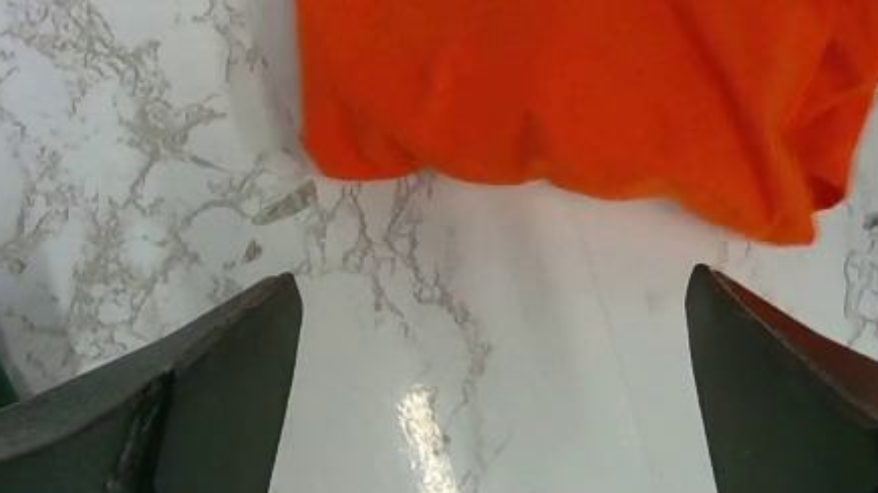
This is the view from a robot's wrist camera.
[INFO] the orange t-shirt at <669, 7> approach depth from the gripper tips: 16.3 centimeters
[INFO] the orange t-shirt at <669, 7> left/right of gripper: Right
